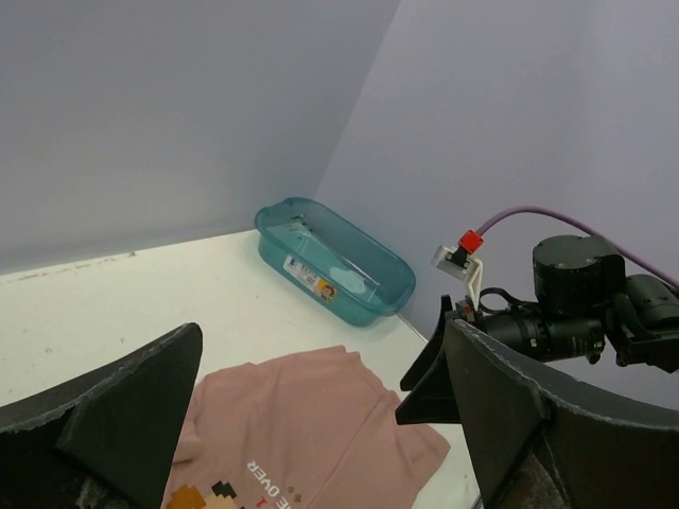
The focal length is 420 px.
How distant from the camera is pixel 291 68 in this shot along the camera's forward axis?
2.561 feet

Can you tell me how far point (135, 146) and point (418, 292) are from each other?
2.192ft

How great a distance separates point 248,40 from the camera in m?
0.677

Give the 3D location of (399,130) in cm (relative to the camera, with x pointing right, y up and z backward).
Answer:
(12.2, 29.2, -94.9)

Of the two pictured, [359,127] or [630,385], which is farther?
[359,127]

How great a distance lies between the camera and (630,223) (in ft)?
2.341

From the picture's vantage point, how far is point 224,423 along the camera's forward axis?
1.878 feet

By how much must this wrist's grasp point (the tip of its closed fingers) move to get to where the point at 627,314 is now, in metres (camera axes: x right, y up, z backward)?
(0.255, -0.025, -0.211)

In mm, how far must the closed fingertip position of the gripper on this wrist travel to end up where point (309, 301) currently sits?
722

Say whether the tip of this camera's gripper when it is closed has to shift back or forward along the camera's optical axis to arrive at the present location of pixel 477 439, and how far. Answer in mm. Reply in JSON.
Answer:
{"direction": "back", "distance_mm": 33}

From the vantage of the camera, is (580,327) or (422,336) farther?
(422,336)

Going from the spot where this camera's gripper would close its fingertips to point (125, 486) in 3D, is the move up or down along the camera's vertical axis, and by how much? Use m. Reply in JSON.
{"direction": "down", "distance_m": 0.028}

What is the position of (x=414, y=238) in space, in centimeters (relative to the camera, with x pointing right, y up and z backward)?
(16.0, 4.7, -98.0)

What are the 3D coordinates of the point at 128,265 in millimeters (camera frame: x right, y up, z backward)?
(-386, -14, -728)

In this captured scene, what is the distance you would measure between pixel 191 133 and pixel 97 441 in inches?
28.10

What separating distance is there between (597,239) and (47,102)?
2.154ft

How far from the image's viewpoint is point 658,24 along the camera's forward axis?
641mm

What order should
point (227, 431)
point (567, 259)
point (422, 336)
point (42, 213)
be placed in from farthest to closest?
point (422, 336), point (42, 213), point (227, 431), point (567, 259)

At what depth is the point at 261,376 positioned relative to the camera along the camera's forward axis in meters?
0.659

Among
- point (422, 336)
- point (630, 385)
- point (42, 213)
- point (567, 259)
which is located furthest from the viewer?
point (422, 336)

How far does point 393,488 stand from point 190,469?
29.4cm

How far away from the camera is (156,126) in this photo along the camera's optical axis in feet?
2.157

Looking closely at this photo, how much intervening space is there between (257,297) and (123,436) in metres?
0.724

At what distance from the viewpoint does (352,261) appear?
3.454ft

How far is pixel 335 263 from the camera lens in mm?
1026

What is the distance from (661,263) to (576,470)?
802mm

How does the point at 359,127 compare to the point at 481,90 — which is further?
the point at 359,127
